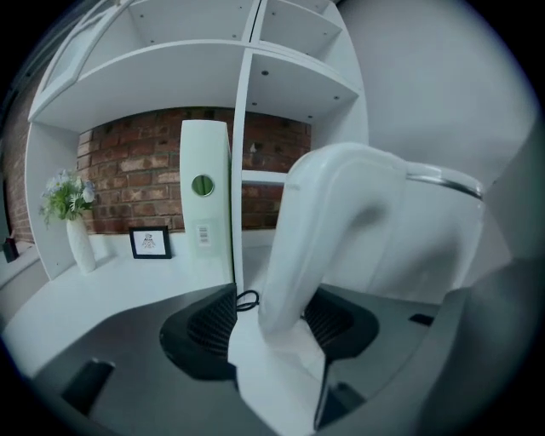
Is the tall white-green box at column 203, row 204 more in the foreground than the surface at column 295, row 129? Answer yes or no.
Yes.
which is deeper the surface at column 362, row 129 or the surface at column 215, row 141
The surface at column 362, row 129.
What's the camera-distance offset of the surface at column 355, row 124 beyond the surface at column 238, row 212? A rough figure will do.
Approximately 46 millimetres.
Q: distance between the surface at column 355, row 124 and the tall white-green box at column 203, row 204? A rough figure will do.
Approximately 377 millimetres.
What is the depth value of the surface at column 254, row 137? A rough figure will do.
Approximately 451 millimetres.
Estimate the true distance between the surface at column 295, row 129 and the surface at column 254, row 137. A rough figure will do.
Approximately 193 millimetres.
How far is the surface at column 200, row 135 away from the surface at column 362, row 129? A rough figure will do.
Approximately 341 millimetres.
